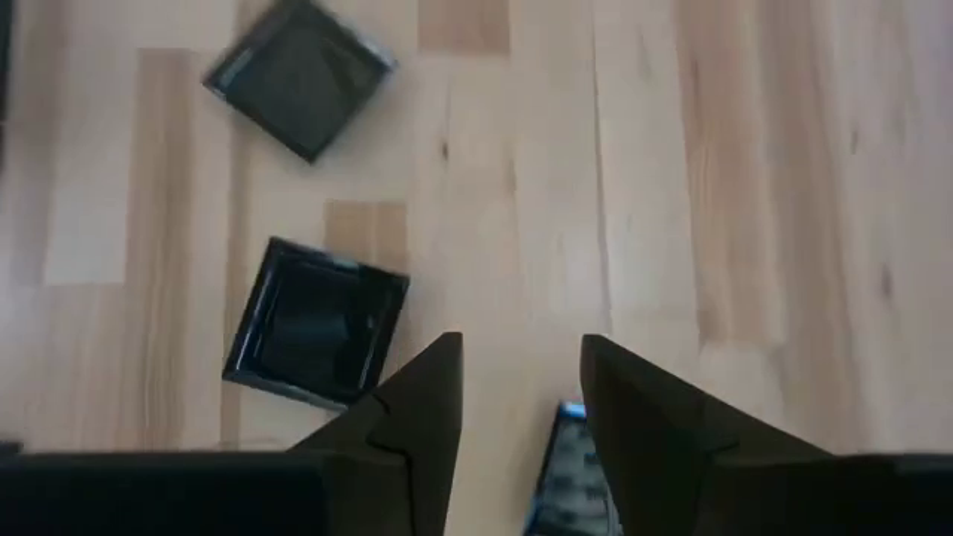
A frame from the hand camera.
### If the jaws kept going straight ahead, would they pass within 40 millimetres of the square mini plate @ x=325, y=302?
No.

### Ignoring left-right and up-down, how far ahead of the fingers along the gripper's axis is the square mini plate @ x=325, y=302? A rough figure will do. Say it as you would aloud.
Ninety-eight millimetres.

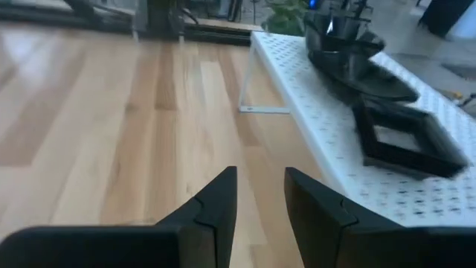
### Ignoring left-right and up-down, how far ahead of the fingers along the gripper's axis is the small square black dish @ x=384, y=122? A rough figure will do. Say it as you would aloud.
Ninety millimetres.

